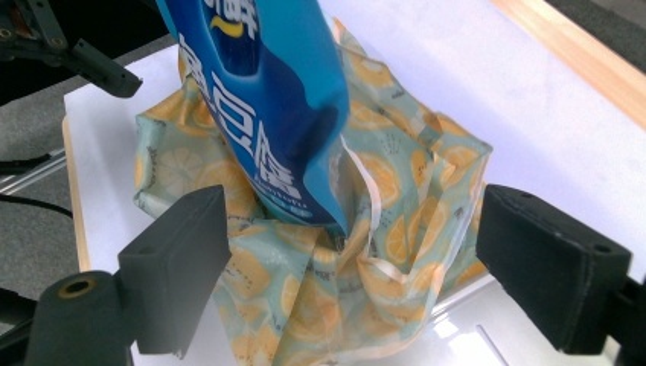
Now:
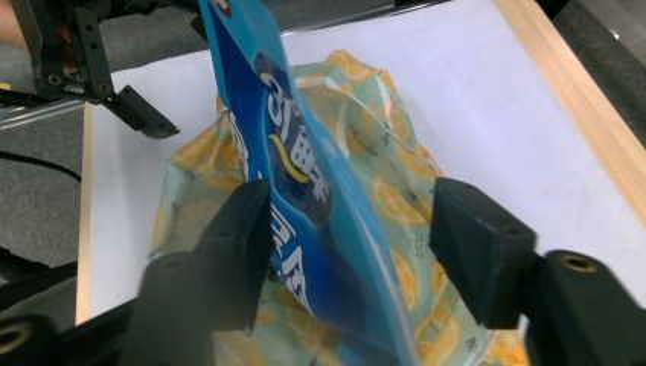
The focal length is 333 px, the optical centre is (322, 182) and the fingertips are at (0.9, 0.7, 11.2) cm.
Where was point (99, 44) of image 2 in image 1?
[46, 4]
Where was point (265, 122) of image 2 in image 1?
[205, 14]
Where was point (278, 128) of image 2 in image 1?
[213, 9]
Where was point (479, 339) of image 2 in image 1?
[465, 206]
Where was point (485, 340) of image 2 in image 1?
[470, 204]
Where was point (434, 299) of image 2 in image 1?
[420, 192]
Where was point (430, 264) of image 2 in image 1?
[407, 159]
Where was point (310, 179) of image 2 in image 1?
[244, 22]
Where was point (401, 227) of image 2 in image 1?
[371, 132]
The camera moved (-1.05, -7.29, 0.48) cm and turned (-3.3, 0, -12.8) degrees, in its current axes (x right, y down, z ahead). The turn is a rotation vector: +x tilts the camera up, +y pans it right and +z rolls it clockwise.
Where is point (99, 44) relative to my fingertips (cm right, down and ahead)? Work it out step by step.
Same point in image 1: (46, 4)
Lens distortion: small
Corrected for the turn = (46, 4) rotated by (3.3, 0, 12.8) degrees = (86, -81)
Disparity in y = -81 - 44 = -125 px
Pixels from centre = -81 - 182 = -263 px
Depth = (focal length * move down - pixels from centre * move ahead) / disparity = (333 * (-7.29) - (-263) * 0.48) / (-125) = (-2427.57 - (-126.24)) / (-125) = -2301.33 / (-125) = 18.4 cm
Right of the camera ~ -12.5 cm
Down from the camera ~ -7.7 cm
From the fingertips = (right, down, depth) - fingertips = (-12.5, -7.7, 18.4) - (0.9, 0.7, 11.2) = (-13.4, -8.4, 7.2) cm
Between the fingers? no
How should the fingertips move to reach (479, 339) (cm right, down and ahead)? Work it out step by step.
Same point in image 1: (465, 206)
Lens distortion: small
Corrected for the turn = (465, 206) rotated by (3.3, 0, 12.8) degrees = (458, 218)
Disparity in y = 218 - 339 = -121 px
Pixels from centre = 218 - 182 = 36 px
Depth = (focal length * move down - pixels from centre * move ahead) / disparity = (333 * (-7.29) - 36 * 0.48) / (-121) = (-2427.57 - 17.28) / (-121) = -2444.85 / (-121) = 20.2 cm
Right of the camera = (x - centre x) * depth / focal length = (479 - 322) * 20.2 / 333 = 9.5 cm
Down from the camera = (y - centre y) * depth / focal length = (339 - 182) * 20.2 / 333 = 9.5 cm
From the fingertips = (right, down, depth) - fingertips = (9.5, 9.5, 20.2) - (0.9, 0.7, 11.2) = (8.6, 8.8, 9.0) cm
Between the fingers? no
